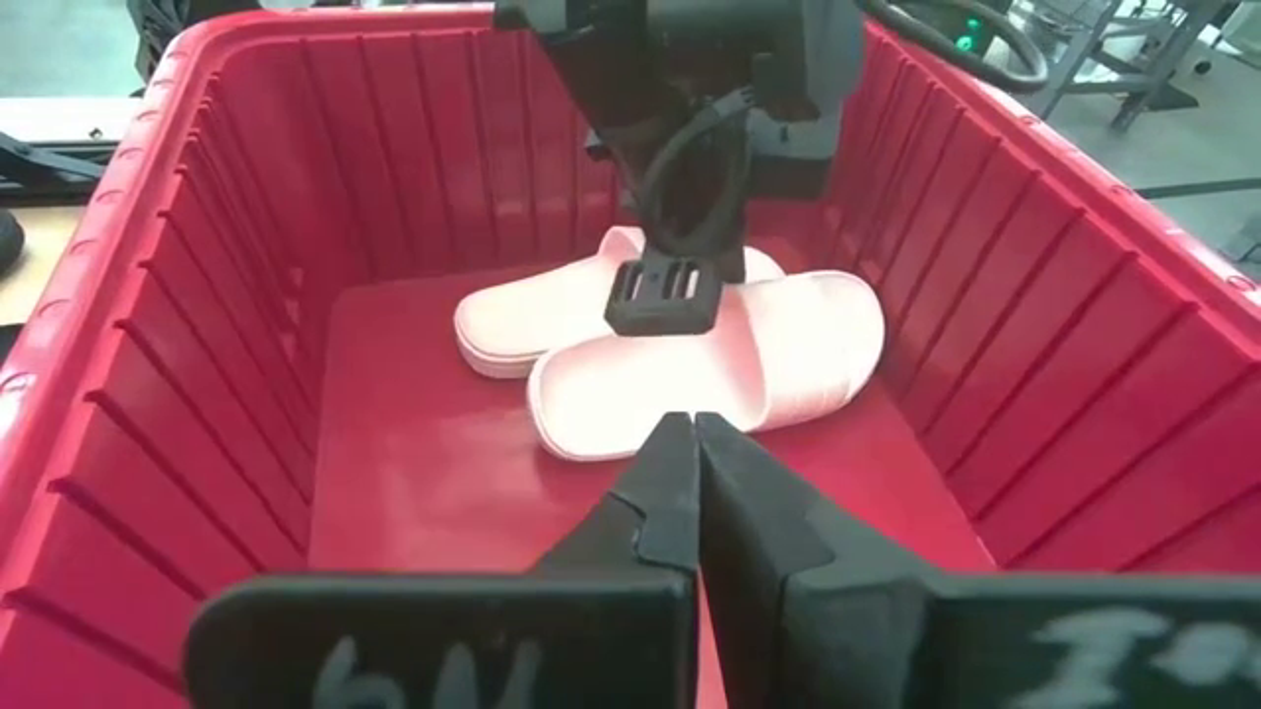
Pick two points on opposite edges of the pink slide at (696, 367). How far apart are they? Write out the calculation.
Actual span: about 24.9 cm
Opposite edges: (528, 400), (884, 331)
Span in the image = sqrt((884 - 528)^2 + (400 - 331)^2) = 363 px
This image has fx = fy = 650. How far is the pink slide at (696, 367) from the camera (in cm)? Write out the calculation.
Depth = focal length * actual span / span in the image = 650 * 24.9 / 363 = 44.6 cm
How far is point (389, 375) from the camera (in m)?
0.448
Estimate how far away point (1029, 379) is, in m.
0.354
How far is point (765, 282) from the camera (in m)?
0.451
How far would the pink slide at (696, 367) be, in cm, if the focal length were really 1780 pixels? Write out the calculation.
Depth = focal length * actual span / span in the image = 1780 * 24.9 / 363 = 122.1 cm
